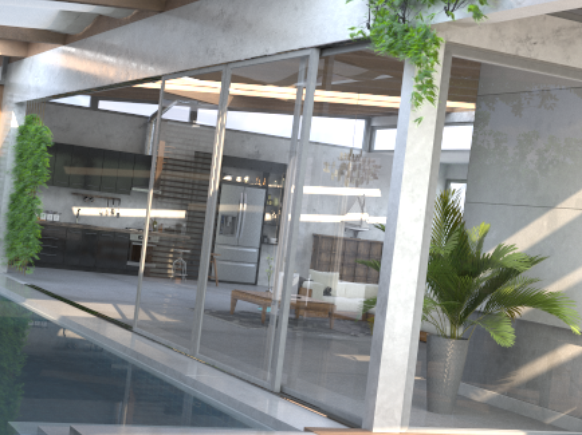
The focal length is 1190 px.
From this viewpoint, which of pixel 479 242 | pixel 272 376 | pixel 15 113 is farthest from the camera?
pixel 15 113

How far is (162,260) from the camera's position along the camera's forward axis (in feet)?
39.4

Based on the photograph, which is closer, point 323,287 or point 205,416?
point 205,416

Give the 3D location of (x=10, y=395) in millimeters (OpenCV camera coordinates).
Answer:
(-1927, 1225, 8204)

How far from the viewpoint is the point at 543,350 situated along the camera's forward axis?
27.8ft

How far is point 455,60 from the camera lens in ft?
26.4

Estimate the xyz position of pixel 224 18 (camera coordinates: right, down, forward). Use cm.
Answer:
(-62, -186, 1113)

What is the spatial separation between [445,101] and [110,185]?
592 inches

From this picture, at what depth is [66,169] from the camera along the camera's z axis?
72.1 feet

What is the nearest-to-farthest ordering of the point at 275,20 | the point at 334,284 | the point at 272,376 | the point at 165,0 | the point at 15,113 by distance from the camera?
the point at 334,284, the point at 272,376, the point at 275,20, the point at 165,0, the point at 15,113

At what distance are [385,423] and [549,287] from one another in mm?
1615

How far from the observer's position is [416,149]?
25.9ft

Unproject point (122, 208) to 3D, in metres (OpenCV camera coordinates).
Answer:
(-3.21, -0.18, 22.82)

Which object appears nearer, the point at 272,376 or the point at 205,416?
the point at 205,416

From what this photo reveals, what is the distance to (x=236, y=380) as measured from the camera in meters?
9.77

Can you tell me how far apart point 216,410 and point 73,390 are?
1.08m

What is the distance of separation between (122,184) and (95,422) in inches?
595

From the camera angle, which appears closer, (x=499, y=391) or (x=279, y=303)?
(x=499, y=391)

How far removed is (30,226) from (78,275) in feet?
9.57

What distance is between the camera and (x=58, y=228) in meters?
21.7

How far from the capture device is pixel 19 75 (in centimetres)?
1910

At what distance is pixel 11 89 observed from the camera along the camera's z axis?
1955cm

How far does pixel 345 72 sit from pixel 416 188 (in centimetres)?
147
